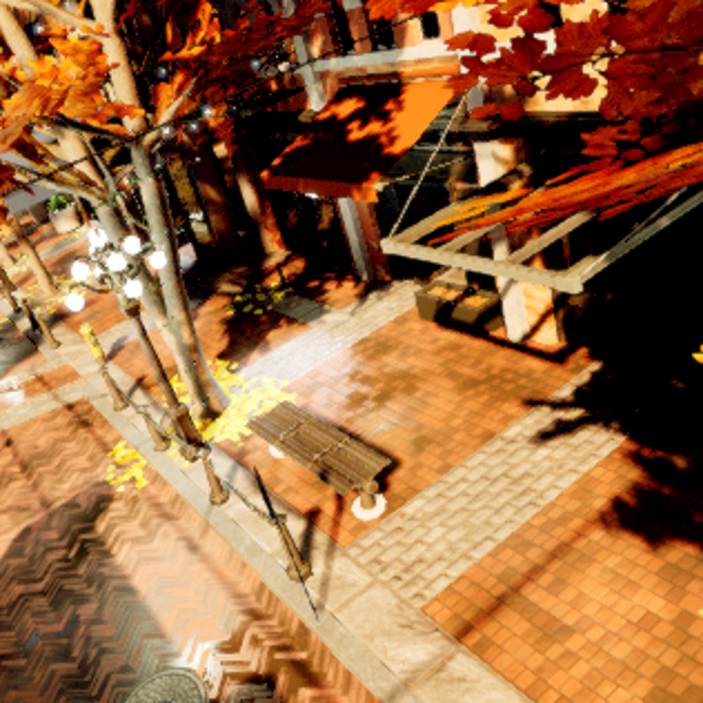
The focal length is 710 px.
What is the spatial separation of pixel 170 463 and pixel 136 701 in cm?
397

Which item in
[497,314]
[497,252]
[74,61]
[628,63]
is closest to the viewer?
[628,63]

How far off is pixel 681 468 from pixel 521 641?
2825mm

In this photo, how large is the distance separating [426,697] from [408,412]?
447cm

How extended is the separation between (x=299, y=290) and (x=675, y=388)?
7.82 meters

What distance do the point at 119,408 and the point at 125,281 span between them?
420 centimetres

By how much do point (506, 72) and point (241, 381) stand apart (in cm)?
1085

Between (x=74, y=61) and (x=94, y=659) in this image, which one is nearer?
(x=74, y=61)

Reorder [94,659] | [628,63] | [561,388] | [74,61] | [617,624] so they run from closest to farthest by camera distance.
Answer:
[628,63]
[617,624]
[74,61]
[94,659]
[561,388]

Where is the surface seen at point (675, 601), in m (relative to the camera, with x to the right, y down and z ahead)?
(2.88, 2.27, 6.69)

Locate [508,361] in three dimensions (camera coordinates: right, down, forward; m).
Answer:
(2.25, 0.17, 10.73)

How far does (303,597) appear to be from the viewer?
25.2ft

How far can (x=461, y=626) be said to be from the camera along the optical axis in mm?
6961

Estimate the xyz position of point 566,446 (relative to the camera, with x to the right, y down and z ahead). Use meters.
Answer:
(2.53, 1.15, 8.80)

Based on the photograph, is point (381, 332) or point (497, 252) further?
point (381, 332)

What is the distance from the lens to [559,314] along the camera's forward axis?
1057cm

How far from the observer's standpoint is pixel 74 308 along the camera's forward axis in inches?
350

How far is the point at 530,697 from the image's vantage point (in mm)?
6196

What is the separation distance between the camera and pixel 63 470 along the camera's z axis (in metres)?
11.5

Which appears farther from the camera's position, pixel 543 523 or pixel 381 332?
pixel 381 332

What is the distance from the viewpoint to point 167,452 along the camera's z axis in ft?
35.6

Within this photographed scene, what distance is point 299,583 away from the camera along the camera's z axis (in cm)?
786

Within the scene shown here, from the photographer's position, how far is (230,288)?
16.2 metres
